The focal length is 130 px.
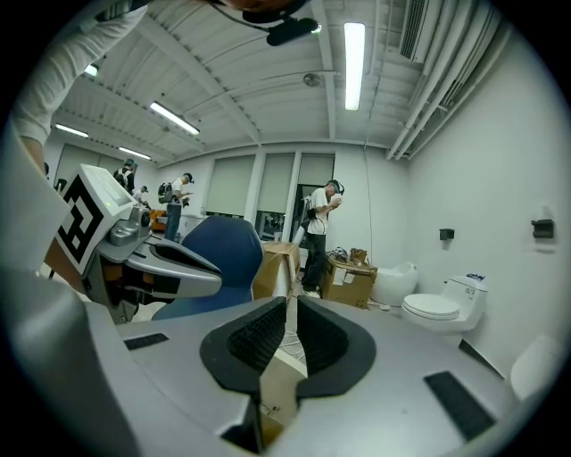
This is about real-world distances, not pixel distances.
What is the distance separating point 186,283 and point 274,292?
0.806 meters

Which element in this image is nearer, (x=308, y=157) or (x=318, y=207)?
(x=318, y=207)

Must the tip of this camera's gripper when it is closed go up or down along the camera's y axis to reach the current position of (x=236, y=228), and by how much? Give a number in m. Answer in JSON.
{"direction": "up", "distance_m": 0.062}

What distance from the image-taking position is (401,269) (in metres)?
1.628

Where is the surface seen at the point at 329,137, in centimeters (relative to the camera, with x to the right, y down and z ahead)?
(85.1, -194.1, 241.4)

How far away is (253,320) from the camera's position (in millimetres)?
78

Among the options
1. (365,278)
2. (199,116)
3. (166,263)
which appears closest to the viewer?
(166,263)

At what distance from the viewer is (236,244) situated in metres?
0.756

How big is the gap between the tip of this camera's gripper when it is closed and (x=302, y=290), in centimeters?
185.2

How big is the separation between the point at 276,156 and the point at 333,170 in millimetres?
1441

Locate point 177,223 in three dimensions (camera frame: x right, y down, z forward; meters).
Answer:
(-2.355, -0.148, 2.407)

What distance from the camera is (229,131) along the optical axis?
8.953 feet

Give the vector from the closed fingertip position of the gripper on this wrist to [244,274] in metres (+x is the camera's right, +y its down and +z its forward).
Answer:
(-0.249, 0.204, 0.643)

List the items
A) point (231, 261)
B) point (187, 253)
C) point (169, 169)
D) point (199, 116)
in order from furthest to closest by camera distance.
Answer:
point (169, 169) → point (199, 116) → point (231, 261) → point (187, 253)

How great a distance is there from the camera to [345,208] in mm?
2495

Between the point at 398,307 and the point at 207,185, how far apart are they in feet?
16.666

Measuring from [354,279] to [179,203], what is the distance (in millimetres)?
3409

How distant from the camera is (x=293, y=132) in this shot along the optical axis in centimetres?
263.5

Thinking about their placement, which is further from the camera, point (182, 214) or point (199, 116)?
point (182, 214)

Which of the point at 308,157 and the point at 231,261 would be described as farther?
the point at 308,157

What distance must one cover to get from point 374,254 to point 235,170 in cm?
386.1

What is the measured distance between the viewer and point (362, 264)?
1.431 metres

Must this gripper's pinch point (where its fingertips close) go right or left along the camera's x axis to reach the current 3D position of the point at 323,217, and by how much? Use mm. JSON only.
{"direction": "right", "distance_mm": 477}

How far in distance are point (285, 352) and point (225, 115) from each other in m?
3.816

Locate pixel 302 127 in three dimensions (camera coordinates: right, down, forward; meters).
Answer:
(0.280, -2.165, 2.420)

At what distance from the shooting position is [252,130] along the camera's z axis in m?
2.561

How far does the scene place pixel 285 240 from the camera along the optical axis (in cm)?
297.5
